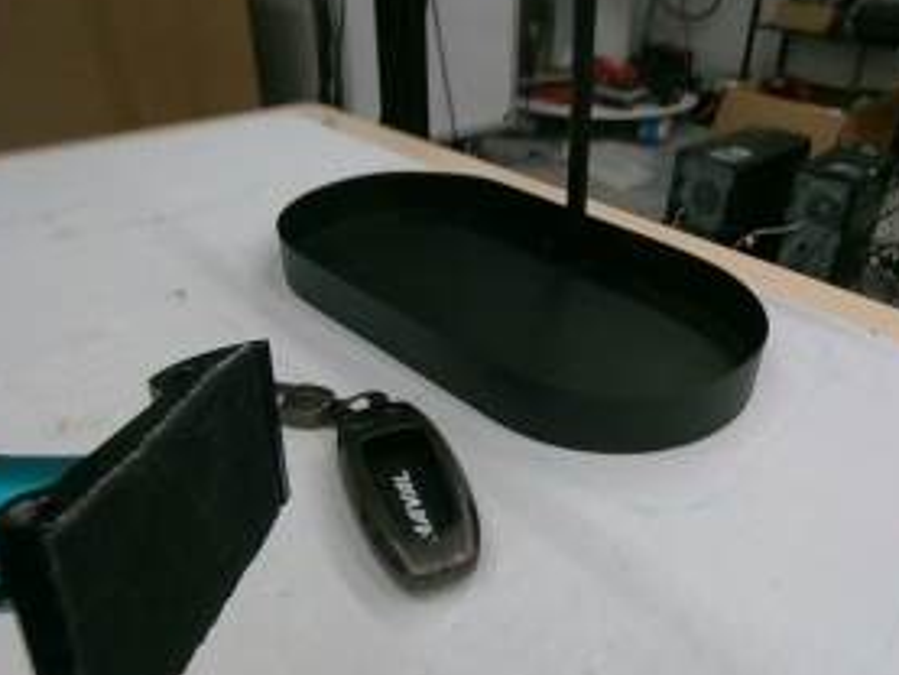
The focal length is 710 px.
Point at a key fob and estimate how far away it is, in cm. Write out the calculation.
Pixel: (410, 494)
Endpoints: (354, 511), (458, 466)
Apparent span = √((458 − 354)² + (511 − 466)²) = 113 px
True span ≈ 3.9 cm
Distance from the camera = focal length × true span ÷ apparent span = 710 × 3.9 ÷ 113 = 24.5 cm
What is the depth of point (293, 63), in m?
2.070
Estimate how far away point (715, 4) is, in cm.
343.5
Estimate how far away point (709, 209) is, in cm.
177.1
